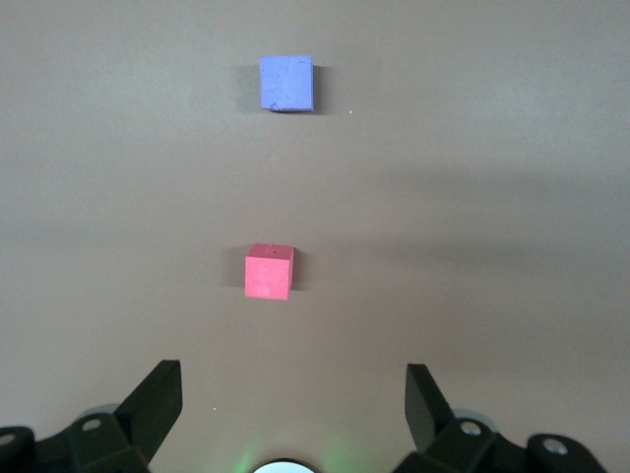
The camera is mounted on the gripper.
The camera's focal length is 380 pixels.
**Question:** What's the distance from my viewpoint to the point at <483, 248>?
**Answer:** 0.561 m.

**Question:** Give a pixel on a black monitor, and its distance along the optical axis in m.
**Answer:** Not found.

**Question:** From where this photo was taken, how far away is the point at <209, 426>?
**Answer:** 0.663 m.

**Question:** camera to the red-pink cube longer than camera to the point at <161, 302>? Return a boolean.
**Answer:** False

